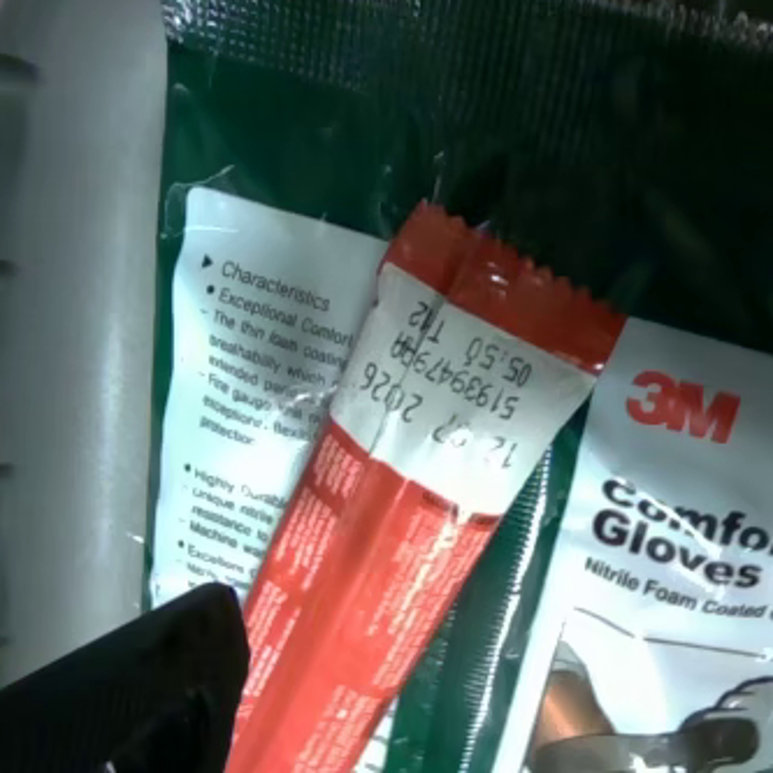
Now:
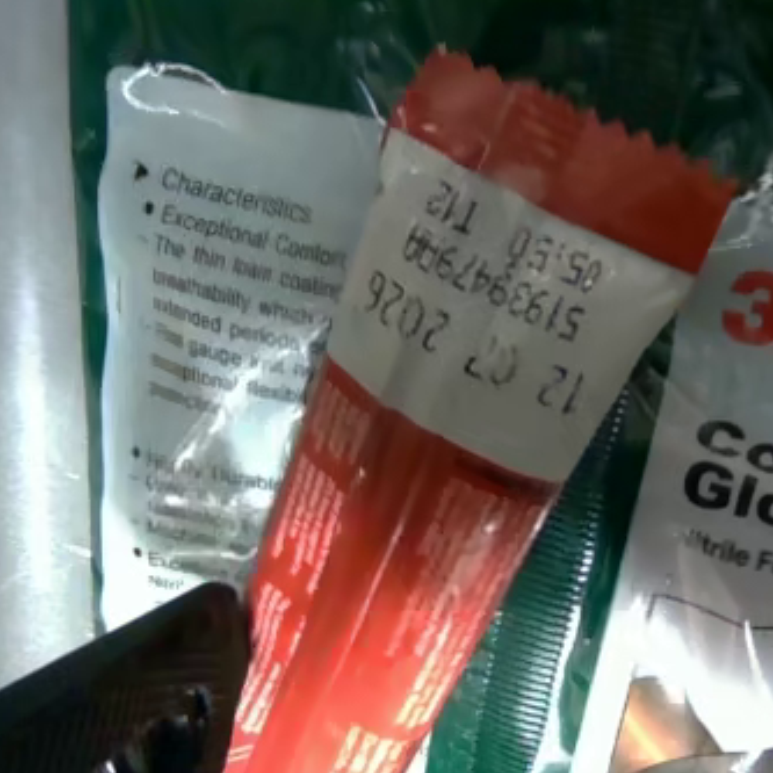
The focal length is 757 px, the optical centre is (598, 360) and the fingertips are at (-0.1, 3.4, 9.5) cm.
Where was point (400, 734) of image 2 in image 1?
[375, 693]
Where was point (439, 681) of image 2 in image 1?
[406, 654]
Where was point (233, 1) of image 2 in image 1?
[284, 148]
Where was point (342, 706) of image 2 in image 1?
[330, 670]
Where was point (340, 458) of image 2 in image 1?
[334, 491]
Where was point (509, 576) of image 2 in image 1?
[460, 582]
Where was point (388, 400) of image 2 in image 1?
[374, 453]
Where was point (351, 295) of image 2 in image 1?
[351, 377]
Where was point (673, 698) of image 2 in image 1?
[584, 687]
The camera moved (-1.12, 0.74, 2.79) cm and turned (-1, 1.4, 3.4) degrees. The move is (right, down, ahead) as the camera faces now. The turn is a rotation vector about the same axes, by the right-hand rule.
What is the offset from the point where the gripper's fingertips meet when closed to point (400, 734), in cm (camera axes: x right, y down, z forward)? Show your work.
Match in image 1: (375, 693)
Lens distortion: small
Corrected for the turn = (375, 693) rotated by (1, -1.4, -3.4) degrees = (376, 693)
Disparity in y = 693 - 734 = -41 px
Pixels from centre = 693 - 360 = 333 px
Depth = (focal length × move down - pixels from centre × move ahead) / disparity = (757 × 0.74 - 333 × 2.79) / (-41) = (560.18 - 929.07) / (-41) = -368.89 / (-41) = 9.0 cm
Right of the camera = (x - centre x) × depth / focal length = (400 - 598) × 9.0 / 757 = -2.4 cm
Down from the camera = (y - centre y) × depth / focal length = (734 - 360) × 9.0 / 757 = 4.4 cm
From the fingertips = (right, down, depth) - fingertips = (-2.4, 4.4, 9.0) - (-0.1, 3.4, 9.5) = (-2.3, 1.0, -0.5) cm
Between the fingers? maybe
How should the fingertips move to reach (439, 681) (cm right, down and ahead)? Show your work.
Match in image 1: (406, 654)
Lens distortion: small
Corrected for the turn = (406, 654) rotated by (1, -1.4, -3.4) degrees = (405, 652)
Disparity in x = 405 - 439 = -34 px
Pixels from centre = 405 - 598 = -193 px
Depth = (focal length × move right - pixels from centre × move ahead) / disparity = (757 × (-1.12) - (-193) × 2.79) / (-34) = (-847.84 - (-538.47)) / (-34) = -309.37 / (-34) = 9.1 cm
Right of the camera = (x - centre x) × depth / focal length = (439 - 598) × 9.1 / 757 = -1.9 cm
Down from the camera = (y - centre y) × depth / focal length = (681 - 360) × 9.1 / 757 = 3.9 cm
From the fingertips = (right, down, depth) - fingertips = (-1.9, 3.9, 9.1) - (-0.1, 3.4, 9.5) = (-1.8, 0.5, -0.4) cm
Between the fingers? yes
